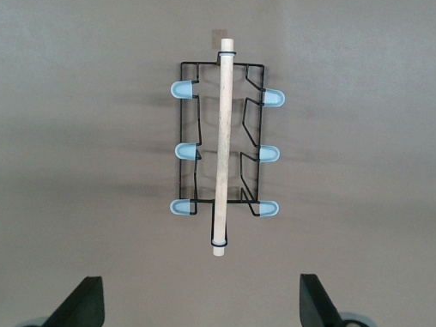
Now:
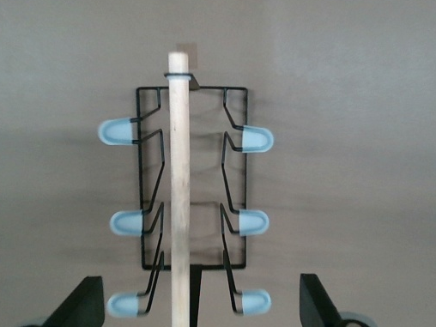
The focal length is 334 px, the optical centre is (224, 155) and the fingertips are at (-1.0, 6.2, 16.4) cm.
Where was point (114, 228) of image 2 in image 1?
[177, 154]
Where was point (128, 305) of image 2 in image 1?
[184, 208]
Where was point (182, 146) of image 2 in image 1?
[228, 107]
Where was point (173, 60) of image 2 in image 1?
[225, 42]
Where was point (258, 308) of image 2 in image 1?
[270, 212]
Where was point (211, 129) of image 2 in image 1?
[235, 96]
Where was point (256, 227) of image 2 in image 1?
[271, 157]
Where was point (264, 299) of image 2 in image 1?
[275, 207]
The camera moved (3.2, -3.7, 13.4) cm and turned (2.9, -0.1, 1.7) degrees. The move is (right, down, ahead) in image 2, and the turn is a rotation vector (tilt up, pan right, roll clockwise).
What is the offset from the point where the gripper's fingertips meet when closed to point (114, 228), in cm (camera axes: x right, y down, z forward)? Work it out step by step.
Match in image 1: (177, 154)
Lens distortion: small
Corrected for the turn = (177, 154) rotated by (-2.9, 0.1, -1.7) degrees = (178, 172)
Shift in x = 178 − 114 = 64 px
Pixels from centre = 178 − 224 = -46 px
Depth = (focal length × move right − pixels from centre × move ahead) ÷ shift = (334 × 3.2 − (-46) × 13.4) ÷ 64 = (1068.8 − (-616.4)) ÷ 64 = 1685.2 ÷ 64 = 26.3 cm
Right of the camera = (x − centre x) × depth ÷ focal length = (114 − 224) × 26.3 ÷ 334 = -8.7 cm
Down from the camera = (y − centre y) × depth ÷ focal length = (228 − 155) × 26.3 ÷ 334 = 5.7 cm
From the fingertips = (right, down, depth) − fingertips = (-8.7, 5.7, 26.3) − (-1.0, 6.2, 16.4) = (-7.7, -0.5, 9.9) cm
Between the fingers? no
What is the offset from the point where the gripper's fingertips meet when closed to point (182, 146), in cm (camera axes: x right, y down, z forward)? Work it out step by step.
Match in image 1: (228, 107)
Lens distortion: small
Corrected for the turn = (228, 107) rotated by (-2.9, 0.1, -1.7) degrees = (227, 124)
Shift in x = 227 − 182 = 45 px
Pixels from centre = 227 − 224 = 3 px
Depth = (focal length × move right − pixels from centre × move ahead) ÷ shift = (334 × 3.2 − 3 × 13.4) ÷ 45 = (1068.8 − 40.2) ÷ 45 = 1028.6 ÷ 45 = 22.9 cm
Right of the camera = (x − centre x) × depth ÷ focal length = (182 − 224) × 22.9 ÷ 334 = -2.9 cm
Down from the camera = (y − centre y) × depth ÷ focal length = (146 − 155) × 22.9 ÷ 334 = -0.6 cm
From the fingertips = (right, down, depth) − fingertips = (-2.9, -0.6, 22.9) − (-1.0, 6.2, 16.4) = (-1.9, -6.8, 6.5) cm
Between the fingers? no
